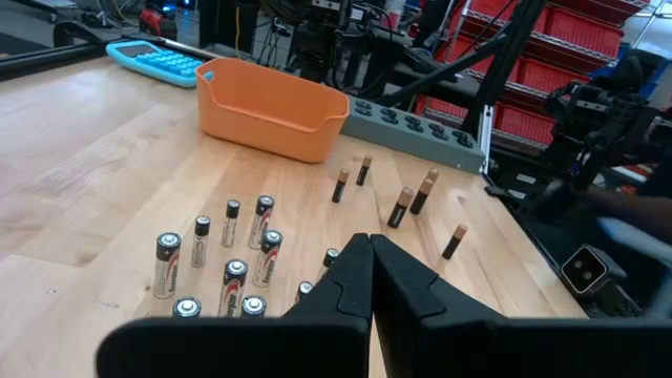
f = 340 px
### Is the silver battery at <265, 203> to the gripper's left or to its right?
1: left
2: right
1: left

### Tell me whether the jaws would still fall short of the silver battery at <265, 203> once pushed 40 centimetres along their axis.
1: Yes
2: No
2: No

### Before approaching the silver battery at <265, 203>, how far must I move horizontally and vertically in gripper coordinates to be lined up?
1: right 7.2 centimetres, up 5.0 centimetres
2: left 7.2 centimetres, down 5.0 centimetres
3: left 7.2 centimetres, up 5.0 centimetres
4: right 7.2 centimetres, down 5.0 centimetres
2: left 7.2 centimetres, down 5.0 centimetres

